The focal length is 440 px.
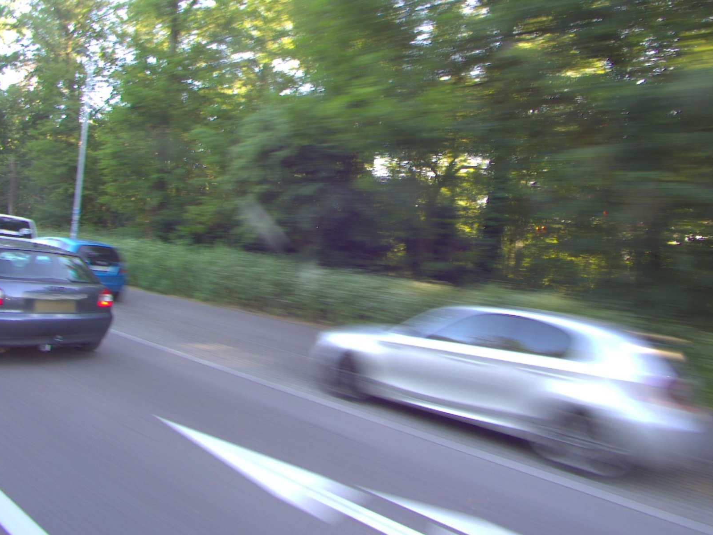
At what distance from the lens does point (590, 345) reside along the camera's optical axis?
4.15 metres

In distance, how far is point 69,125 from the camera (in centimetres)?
2576

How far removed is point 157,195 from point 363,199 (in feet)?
38.6

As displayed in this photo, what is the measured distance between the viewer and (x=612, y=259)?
320 inches

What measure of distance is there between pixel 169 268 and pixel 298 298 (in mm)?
5572

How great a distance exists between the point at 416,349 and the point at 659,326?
18.3ft

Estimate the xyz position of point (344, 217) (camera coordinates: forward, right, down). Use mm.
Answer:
(11482, -320, -1255)

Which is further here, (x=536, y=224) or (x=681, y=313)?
(x=536, y=224)

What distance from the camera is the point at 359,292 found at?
36.1 ft

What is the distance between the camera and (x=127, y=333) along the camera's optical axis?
217 inches

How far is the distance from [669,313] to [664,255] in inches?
68.0

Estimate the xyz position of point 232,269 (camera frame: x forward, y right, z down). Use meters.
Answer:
(13.24, -3.74, 0.05)

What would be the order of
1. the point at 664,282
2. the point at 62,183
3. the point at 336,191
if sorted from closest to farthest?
1. the point at 664,282
2. the point at 336,191
3. the point at 62,183

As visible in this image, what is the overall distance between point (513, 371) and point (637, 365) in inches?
42.9

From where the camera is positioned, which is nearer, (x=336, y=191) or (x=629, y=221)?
(x=629, y=221)

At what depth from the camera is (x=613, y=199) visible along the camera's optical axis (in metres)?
7.21

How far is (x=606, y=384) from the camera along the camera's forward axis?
4007 mm

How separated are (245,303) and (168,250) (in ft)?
15.9

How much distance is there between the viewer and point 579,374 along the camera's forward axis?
161 inches

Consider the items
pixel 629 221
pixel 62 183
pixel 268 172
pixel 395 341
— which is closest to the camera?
pixel 395 341

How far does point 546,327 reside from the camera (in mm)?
4495

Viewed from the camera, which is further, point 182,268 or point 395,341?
point 182,268

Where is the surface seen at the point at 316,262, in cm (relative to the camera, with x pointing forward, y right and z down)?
(1381, -128, -14)
